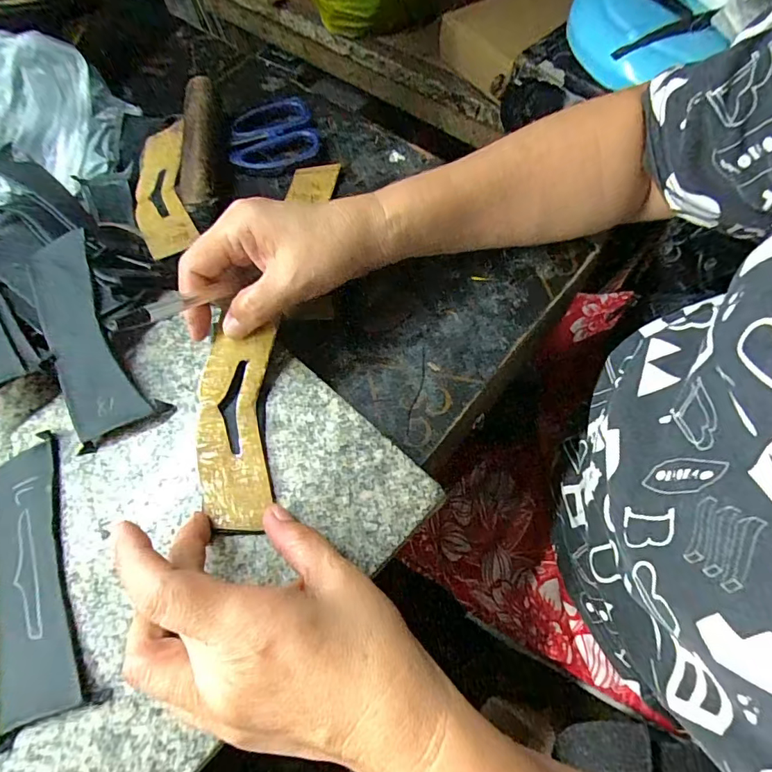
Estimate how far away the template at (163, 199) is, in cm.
35.3
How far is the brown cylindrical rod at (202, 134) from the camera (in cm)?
37.3
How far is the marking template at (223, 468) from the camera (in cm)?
26.3
